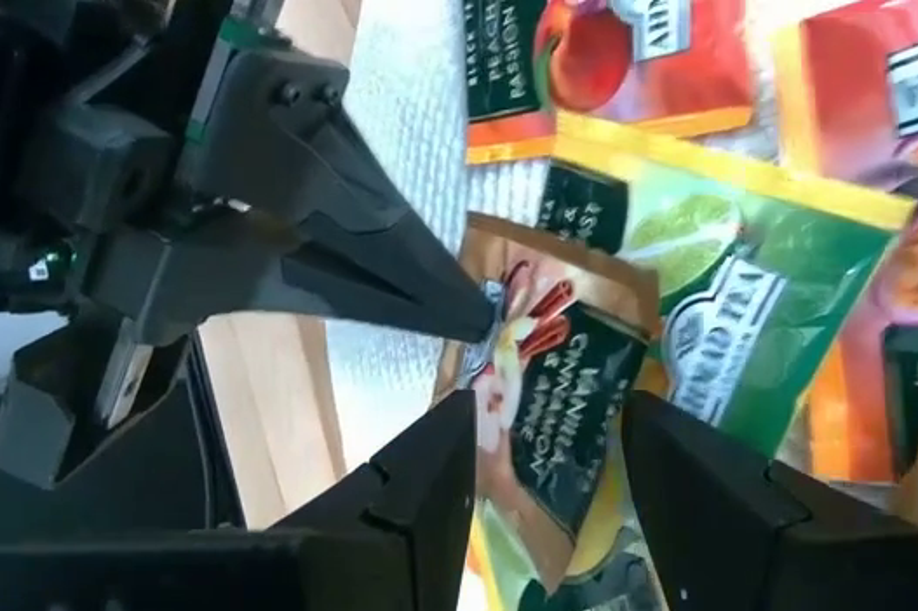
The separation between the fingertips and the green packet at pixel <763, 237> measures 5 cm.
From the hand's current position, the red-orange packet at pixel <631, 61> is to the right.
The distance from the fingertips to the tan tea packet at pixel <551, 373> is 2 cm.
Aiming the end effector at the red-orange packet at pixel <631, 61> requires, in the camera image, a move up.
